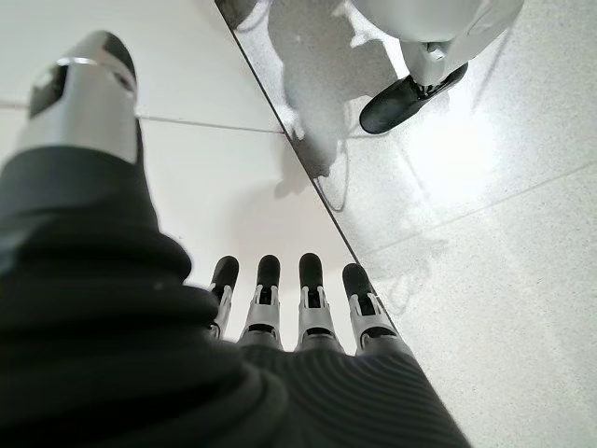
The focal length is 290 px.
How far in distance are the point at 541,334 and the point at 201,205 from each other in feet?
2.260

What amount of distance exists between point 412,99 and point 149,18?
404 mm

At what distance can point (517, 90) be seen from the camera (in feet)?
1.652

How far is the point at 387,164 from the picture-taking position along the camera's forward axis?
584 mm

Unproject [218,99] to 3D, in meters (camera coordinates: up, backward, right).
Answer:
(0.135, -0.372, -0.075)

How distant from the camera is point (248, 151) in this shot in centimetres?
37.6

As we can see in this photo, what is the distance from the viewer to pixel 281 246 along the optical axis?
1.106 feet

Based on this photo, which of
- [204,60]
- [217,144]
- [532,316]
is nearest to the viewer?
[217,144]

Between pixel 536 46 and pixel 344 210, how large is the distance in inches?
15.90

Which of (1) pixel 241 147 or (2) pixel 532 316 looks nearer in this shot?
(1) pixel 241 147

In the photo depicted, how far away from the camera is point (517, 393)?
0.605 meters

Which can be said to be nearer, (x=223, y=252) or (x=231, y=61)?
(x=223, y=252)

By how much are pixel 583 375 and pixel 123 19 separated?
911 mm

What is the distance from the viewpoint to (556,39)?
0.476 m

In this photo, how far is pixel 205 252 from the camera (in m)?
0.228

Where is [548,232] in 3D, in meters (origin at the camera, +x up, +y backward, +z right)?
(-0.045, -0.534, 0.473)

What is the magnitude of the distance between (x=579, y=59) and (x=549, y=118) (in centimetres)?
9.2

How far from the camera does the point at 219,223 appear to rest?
0.851ft

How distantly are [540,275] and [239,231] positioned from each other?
23.17 inches

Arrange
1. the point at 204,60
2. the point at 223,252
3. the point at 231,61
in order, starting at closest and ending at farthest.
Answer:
the point at 223,252
the point at 204,60
the point at 231,61

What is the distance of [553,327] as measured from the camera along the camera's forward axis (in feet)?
1.849

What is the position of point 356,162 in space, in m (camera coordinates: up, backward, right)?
(0.090, -0.600, 0.158)

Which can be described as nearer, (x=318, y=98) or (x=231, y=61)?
(x=231, y=61)
